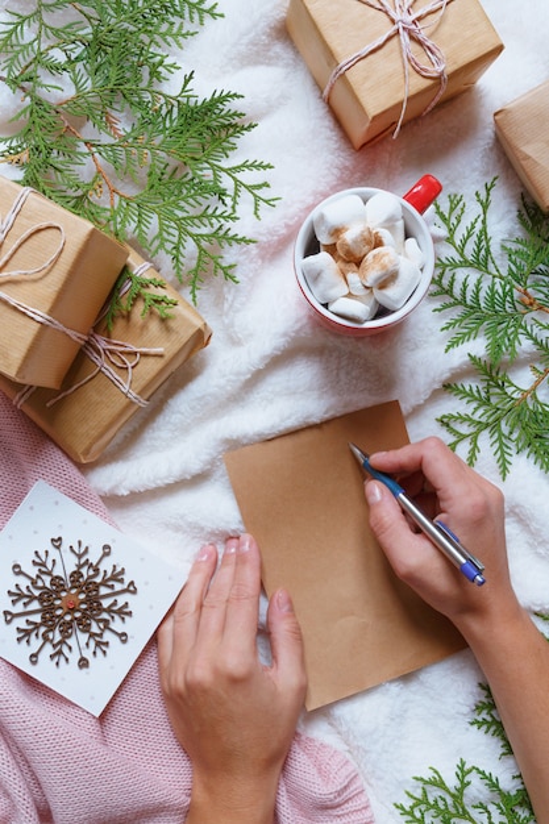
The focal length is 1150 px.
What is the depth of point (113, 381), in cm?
80.8
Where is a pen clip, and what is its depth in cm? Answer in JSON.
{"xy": [457, 541], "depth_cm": 79.0}
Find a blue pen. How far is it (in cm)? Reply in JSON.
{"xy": [428, 524], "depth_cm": 79.0}
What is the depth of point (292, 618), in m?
0.841
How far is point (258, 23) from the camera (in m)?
0.830
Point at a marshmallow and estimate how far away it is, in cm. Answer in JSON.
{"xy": [337, 217], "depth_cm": 76.0}
